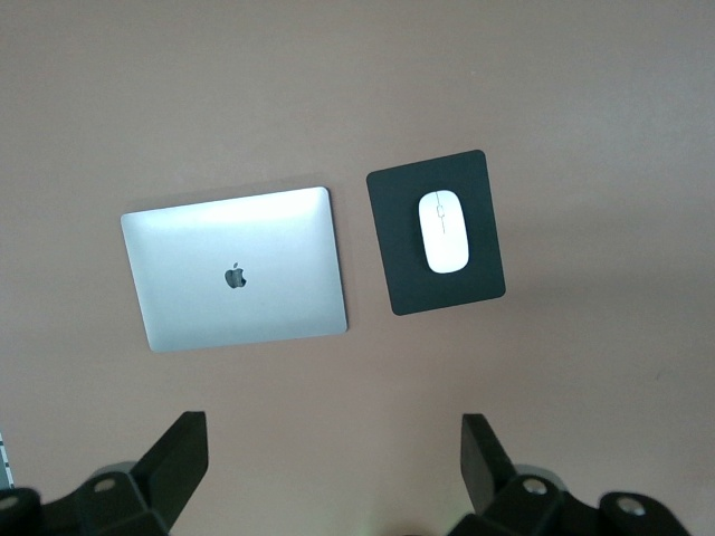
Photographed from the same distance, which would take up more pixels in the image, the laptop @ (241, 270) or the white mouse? the laptop
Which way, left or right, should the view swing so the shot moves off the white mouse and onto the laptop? left
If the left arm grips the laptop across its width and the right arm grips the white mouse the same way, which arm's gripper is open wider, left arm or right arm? left arm
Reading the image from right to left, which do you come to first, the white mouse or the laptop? the white mouse
